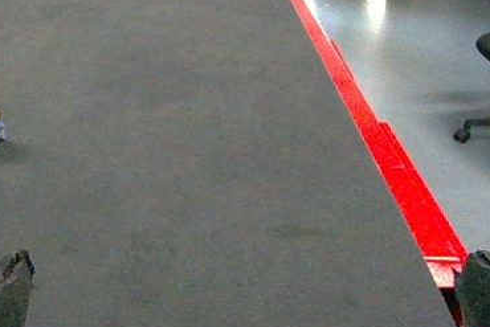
jaw tip to the red strip @ (439, 241) distance: 392 mm
